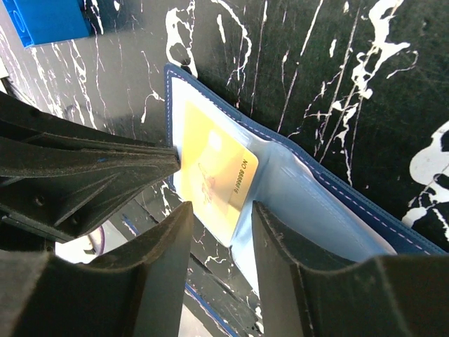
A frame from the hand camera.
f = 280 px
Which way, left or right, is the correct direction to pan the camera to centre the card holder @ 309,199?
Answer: right
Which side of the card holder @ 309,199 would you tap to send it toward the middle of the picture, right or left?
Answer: right
